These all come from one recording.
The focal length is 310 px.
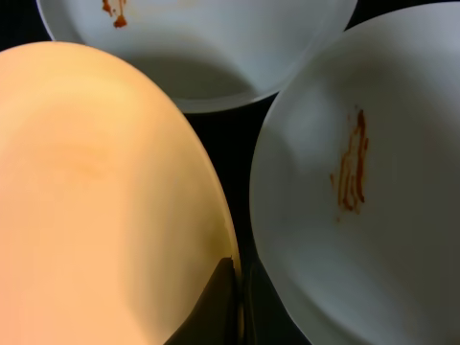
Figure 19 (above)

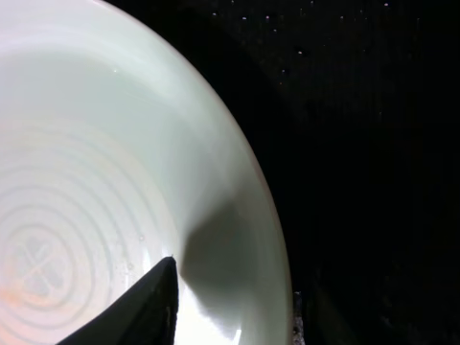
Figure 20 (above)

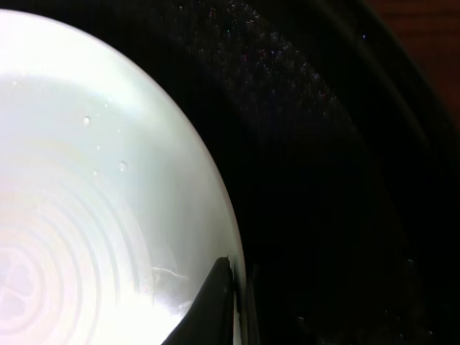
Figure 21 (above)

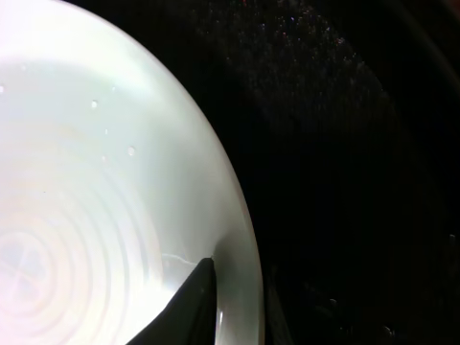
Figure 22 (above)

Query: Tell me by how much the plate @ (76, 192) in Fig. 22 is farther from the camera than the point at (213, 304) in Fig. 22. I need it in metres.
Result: Approx. 0.026 m
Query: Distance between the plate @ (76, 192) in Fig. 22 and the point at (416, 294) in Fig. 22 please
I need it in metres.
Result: Approx. 0.113 m
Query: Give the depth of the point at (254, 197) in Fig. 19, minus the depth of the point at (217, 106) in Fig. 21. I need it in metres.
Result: 0.039 m
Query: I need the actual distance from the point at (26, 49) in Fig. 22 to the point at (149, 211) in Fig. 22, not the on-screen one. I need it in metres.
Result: Approx. 0.072 m
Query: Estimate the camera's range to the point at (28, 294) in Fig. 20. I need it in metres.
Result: Approx. 0.116 m
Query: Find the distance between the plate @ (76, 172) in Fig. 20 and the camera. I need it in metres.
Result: Approx. 0.106 m
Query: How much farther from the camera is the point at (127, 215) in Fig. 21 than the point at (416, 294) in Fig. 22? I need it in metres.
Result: 0.022 m
